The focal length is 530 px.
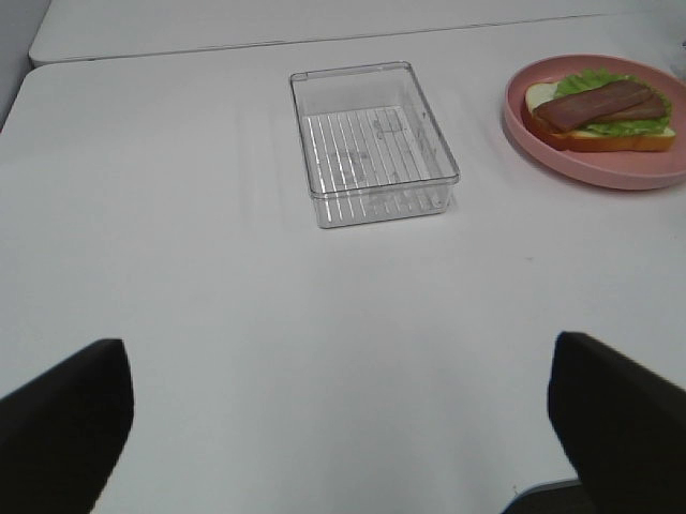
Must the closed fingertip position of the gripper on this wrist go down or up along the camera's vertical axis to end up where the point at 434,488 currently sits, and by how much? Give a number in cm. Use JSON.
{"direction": "down", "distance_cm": 13.0}

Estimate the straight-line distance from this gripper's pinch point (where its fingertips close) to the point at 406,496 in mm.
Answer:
256

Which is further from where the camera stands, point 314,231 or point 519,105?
point 519,105

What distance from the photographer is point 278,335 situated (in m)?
0.41

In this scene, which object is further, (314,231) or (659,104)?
(659,104)

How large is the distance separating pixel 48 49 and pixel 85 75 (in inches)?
3.39

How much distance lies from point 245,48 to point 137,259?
1.166ft

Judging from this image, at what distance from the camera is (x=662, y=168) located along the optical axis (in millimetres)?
525

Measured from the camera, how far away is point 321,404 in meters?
0.38

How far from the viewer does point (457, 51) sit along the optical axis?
0.68m

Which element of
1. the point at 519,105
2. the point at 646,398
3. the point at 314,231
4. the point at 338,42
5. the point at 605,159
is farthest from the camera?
the point at 338,42

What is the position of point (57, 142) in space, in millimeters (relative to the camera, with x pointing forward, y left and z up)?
(569, 302, 97)

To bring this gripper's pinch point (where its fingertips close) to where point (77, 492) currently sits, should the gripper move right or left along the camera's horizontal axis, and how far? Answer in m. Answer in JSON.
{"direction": "left", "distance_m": 0.048}

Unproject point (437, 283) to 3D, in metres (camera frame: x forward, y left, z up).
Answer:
(0.445, -0.082, -0.042)

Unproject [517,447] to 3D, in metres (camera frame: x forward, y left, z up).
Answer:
(0.355, -0.117, -0.142)

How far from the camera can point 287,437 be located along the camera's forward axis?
36.1 cm

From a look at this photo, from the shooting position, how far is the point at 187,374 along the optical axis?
1.287ft

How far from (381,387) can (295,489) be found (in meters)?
0.09

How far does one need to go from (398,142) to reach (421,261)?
0.530 ft

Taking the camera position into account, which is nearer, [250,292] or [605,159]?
[250,292]

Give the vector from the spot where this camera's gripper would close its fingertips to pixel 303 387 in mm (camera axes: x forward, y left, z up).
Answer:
(263, 27, -80)

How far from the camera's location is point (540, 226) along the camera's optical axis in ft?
1.59

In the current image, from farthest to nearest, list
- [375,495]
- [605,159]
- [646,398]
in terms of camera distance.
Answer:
[605,159], [375,495], [646,398]

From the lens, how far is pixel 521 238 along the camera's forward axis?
0.48 metres

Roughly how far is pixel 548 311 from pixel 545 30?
0.46 m

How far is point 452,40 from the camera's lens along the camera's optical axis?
2.308ft

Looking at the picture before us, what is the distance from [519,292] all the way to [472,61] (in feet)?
1.16
